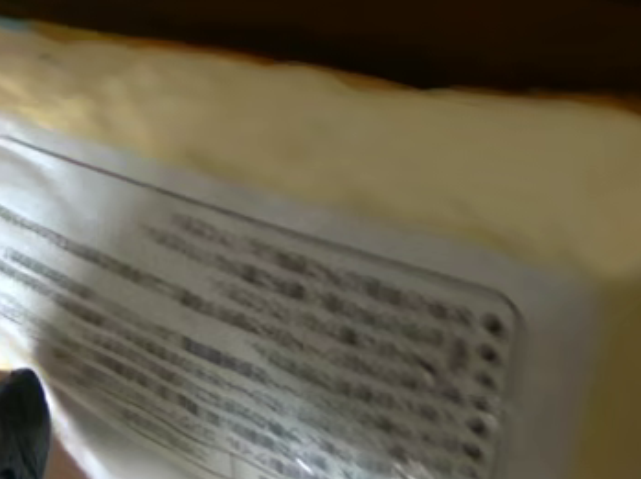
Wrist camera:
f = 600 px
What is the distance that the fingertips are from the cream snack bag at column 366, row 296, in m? 0.036 m.
